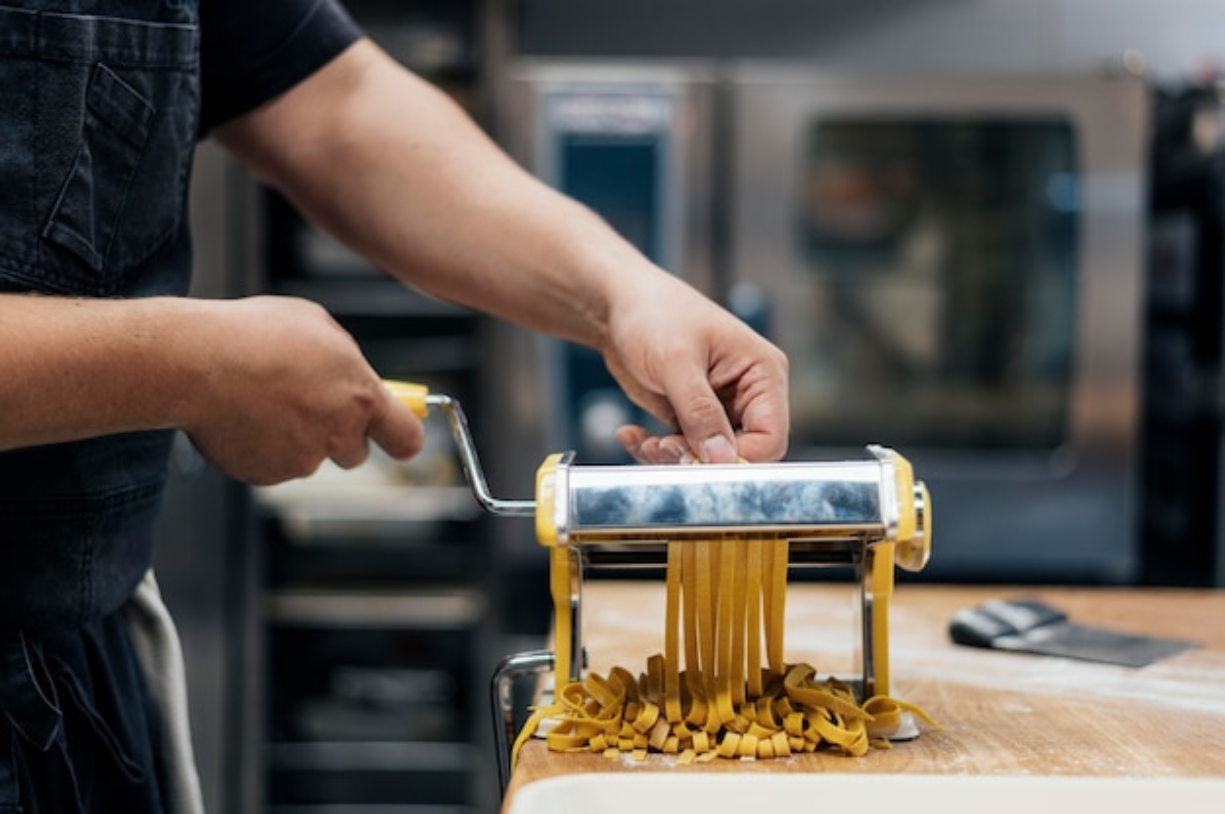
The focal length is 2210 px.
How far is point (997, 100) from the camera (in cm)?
260.2
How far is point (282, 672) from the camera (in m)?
2.967
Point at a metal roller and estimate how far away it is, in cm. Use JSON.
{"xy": [707, 511], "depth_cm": 123.9}
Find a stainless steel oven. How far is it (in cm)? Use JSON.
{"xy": [899, 272], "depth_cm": 264.3}
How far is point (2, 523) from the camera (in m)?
1.306
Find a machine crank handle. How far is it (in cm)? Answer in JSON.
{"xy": [462, 445], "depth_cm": 137.6}
